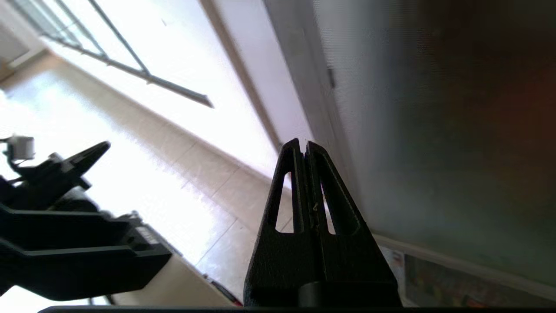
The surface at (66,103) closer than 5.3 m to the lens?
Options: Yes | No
Yes
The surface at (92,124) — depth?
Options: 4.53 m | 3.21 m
3.21 m
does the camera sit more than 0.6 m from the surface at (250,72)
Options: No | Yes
Yes
